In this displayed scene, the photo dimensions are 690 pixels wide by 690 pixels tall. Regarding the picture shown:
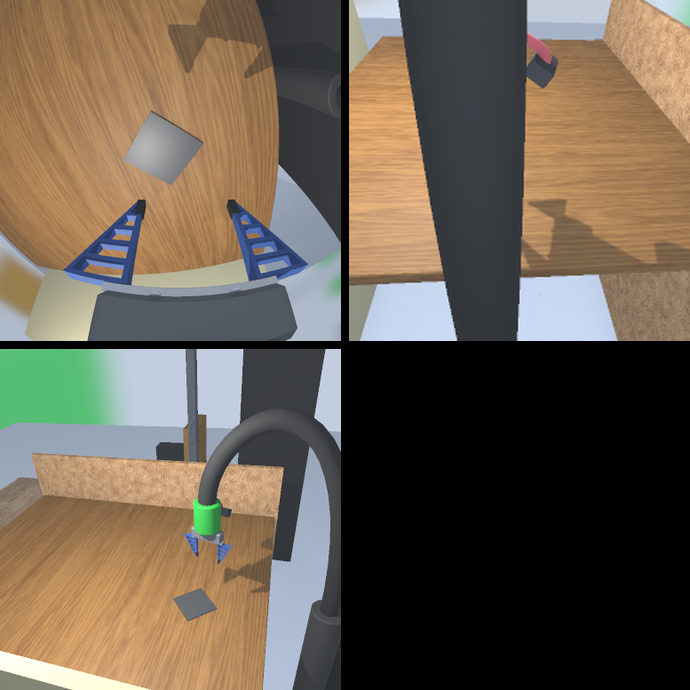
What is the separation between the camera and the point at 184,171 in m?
0.290

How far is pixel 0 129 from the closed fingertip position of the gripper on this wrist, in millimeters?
431

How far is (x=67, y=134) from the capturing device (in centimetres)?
25.2

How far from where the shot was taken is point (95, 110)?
23.4 centimetres

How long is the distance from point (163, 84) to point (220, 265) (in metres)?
0.611

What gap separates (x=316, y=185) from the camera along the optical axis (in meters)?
0.488

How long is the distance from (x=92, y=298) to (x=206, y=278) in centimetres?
49.4

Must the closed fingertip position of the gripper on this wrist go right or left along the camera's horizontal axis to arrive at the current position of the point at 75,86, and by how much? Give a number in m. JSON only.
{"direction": "left", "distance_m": 0.160}

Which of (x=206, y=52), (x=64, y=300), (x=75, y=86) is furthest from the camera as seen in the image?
(x=64, y=300)

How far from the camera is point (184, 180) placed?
11.80 inches

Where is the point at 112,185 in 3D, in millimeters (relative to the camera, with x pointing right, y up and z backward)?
(-110, -28, -308)

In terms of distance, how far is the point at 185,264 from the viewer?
18.37 inches

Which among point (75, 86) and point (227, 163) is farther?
point (227, 163)

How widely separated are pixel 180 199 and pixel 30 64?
0.385m

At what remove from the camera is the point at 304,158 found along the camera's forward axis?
542 mm

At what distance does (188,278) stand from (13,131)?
695 mm

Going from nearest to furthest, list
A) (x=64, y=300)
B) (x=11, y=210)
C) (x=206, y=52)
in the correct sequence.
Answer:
1. (x=206, y=52)
2. (x=11, y=210)
3. (x=64, y=300)

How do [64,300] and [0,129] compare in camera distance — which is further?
[64,300]

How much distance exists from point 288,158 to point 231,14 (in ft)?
2.431

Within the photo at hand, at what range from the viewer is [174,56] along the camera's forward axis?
0.194m

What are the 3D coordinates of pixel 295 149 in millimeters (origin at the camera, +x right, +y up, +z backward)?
(557, 94, -606)

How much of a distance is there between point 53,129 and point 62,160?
0.064 metres

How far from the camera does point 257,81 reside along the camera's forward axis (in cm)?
20.6

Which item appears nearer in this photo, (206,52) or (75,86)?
(206,52)

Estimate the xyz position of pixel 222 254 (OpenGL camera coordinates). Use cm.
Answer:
(15.2, -25.0, -44.1)

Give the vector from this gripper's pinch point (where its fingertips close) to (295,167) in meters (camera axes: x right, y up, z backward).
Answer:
(0.569, 0.039, -0.516)

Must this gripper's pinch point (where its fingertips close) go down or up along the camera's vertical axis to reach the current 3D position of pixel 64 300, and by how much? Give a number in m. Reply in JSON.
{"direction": "down", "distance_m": 0.586}
